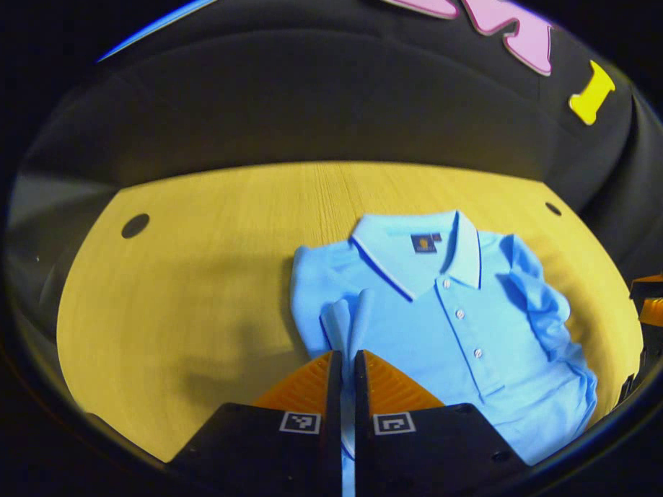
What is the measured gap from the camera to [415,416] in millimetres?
59

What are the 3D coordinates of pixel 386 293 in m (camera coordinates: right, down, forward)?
(0.051, 0.049, 0.213)

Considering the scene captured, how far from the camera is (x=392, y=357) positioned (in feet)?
0.548

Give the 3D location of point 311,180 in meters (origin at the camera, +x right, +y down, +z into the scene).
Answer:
(-0.032, -0.115, 0.337)

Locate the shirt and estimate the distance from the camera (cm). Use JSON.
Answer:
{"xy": [453, 325], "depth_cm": 18.3}

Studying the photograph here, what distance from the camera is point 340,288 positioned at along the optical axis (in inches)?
8.37

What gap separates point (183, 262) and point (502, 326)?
1.162ft

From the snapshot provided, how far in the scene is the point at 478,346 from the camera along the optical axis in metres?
0.164

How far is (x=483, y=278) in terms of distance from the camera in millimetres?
224

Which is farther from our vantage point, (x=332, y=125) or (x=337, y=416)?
(x=332, y=125)

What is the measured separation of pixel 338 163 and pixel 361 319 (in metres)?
0.301

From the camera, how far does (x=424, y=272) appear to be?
0.751 feet

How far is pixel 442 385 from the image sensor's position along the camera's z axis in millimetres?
142

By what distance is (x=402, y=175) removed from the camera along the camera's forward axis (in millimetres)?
362

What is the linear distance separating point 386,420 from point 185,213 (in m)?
0.340

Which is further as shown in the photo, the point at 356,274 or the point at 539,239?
the point at 539,239

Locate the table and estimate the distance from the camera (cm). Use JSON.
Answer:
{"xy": [193, 273], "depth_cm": 22.1}

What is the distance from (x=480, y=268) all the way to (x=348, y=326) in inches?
7.10

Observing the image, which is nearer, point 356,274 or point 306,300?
point 306,300
